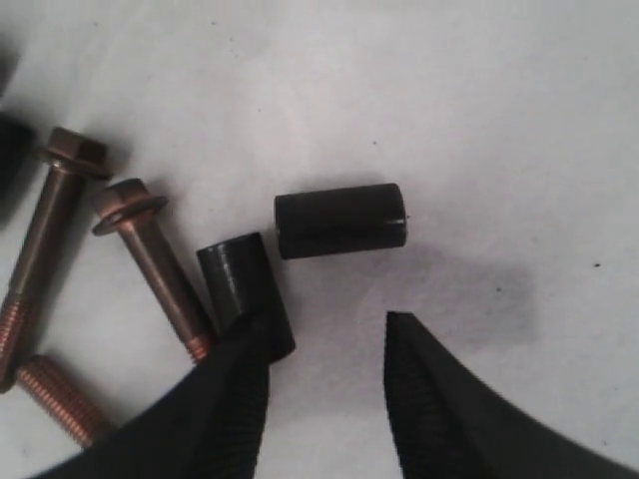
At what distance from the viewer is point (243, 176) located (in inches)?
5.93

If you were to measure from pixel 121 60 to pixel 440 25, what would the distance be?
0.098 metres

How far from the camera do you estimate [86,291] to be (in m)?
0.149

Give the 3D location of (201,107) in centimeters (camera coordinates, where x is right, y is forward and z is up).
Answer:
(-3.6, 15.1, 3.4)

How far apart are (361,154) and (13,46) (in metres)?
0.111

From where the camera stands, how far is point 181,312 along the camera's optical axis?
13.3cm

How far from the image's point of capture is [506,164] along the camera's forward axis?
0.151 metres

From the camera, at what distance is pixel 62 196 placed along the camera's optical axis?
135mm

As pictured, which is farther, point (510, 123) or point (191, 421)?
point (510, 123)

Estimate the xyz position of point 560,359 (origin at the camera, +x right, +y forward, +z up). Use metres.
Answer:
(0.072, 0.149, -0.042)

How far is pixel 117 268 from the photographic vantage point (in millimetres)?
149

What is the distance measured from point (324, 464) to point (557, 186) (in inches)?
4.30

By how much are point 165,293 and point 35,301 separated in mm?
37

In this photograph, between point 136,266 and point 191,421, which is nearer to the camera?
point 191,421

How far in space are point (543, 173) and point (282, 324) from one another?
91 mm

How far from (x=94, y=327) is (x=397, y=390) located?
0.311 ft

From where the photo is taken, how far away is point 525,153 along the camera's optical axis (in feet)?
0.496

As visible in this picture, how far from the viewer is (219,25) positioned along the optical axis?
0.152m

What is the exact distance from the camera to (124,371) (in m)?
0.148

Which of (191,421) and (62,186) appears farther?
(62,186)

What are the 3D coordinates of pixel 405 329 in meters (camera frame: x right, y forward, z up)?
(0.018, 0.104, -0.023)
